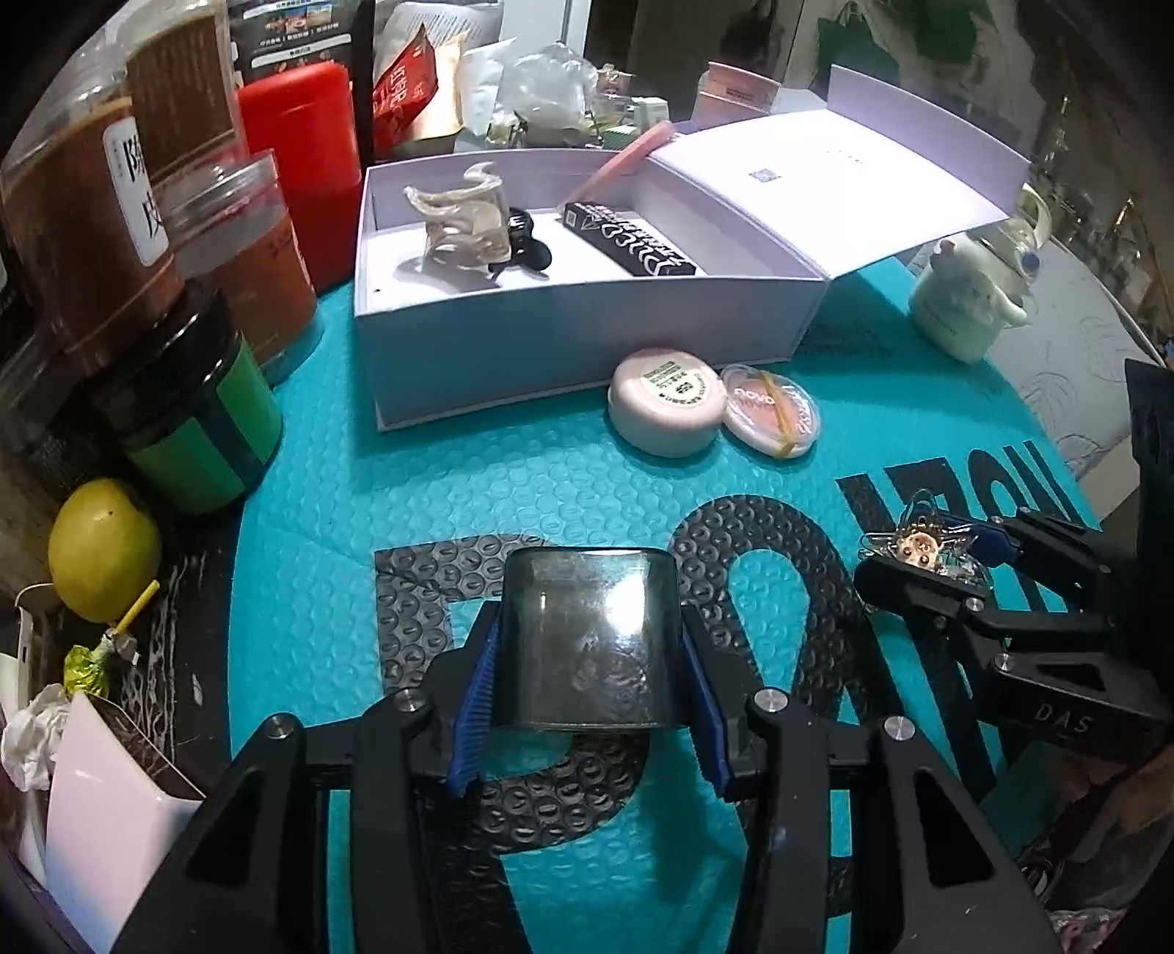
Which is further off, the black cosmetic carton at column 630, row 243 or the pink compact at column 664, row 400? The black cosmetic carton.
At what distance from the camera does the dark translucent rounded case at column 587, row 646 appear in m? 0.096 m.
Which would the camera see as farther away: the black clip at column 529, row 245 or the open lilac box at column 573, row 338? The black clip.
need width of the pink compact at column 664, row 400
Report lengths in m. 0.048 m.
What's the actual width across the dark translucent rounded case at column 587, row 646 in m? 0.042 m.
